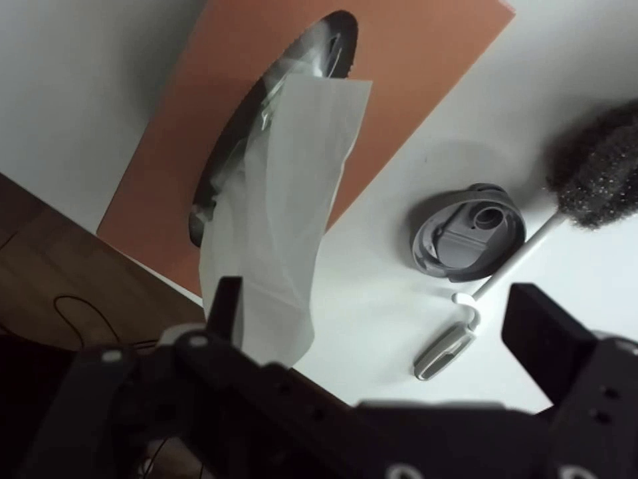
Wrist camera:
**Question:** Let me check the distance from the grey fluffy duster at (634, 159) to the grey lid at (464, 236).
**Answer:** ~4.8 inches

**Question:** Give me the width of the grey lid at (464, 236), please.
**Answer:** ~3.6 inches

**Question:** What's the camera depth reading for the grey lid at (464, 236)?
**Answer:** ~15.1 inches

